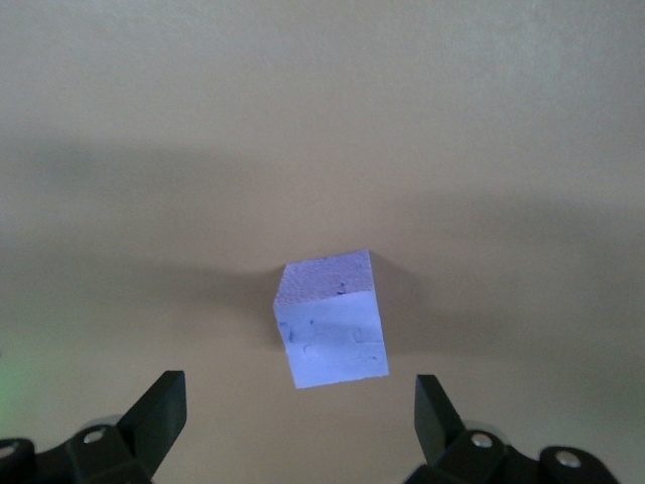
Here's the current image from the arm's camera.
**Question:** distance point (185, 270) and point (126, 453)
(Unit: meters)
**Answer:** 0.20 m

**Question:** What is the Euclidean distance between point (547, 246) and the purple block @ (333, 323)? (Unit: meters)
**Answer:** 0.16 m

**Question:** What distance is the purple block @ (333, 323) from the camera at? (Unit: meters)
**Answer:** 0.22 m

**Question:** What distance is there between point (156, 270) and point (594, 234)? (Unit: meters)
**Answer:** 0.31 m

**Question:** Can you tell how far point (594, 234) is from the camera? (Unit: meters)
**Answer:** 0.26 m

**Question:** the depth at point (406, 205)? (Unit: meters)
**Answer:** 0.26 m

